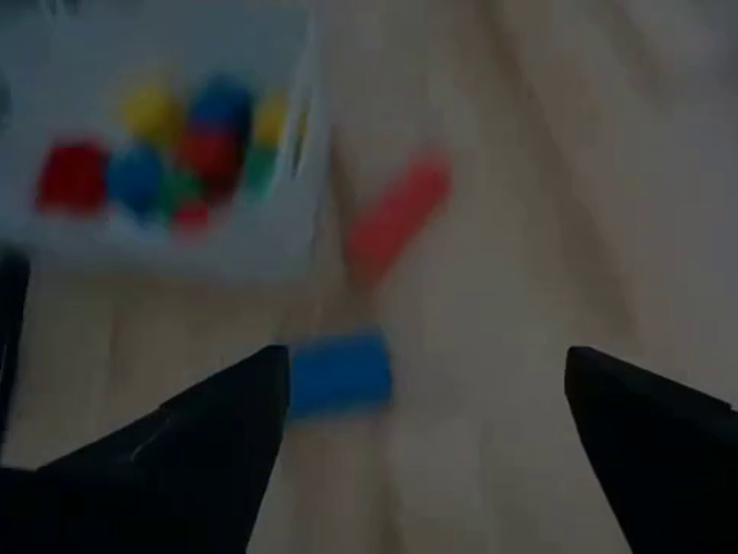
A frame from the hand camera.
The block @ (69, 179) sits 29.4 centimeters from the gripper's fingertips.
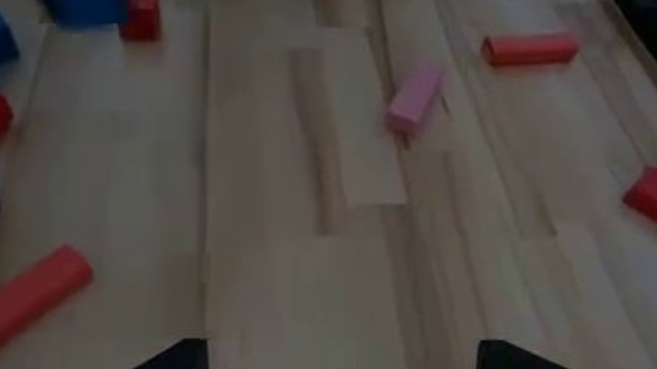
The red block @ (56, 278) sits 27.0 centimeters from the gripper's fingertips.
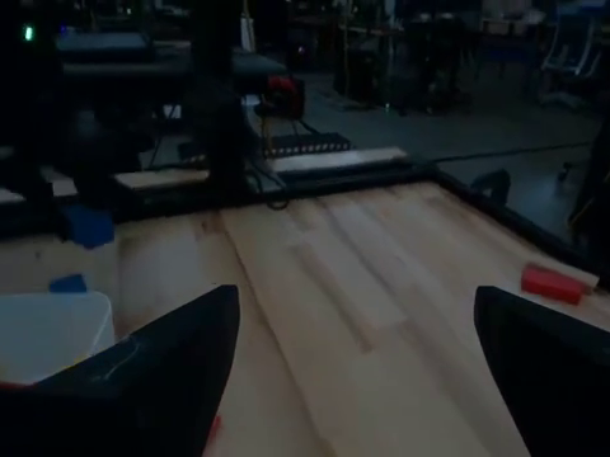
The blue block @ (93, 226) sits 41.0 centimeters from the gripper's fingertips.
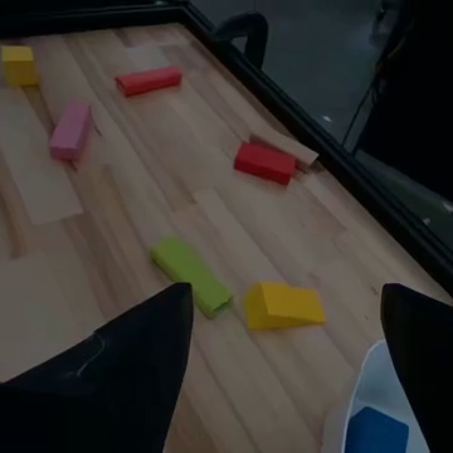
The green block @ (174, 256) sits 23.1 centimeters from the gripper's fingertips.
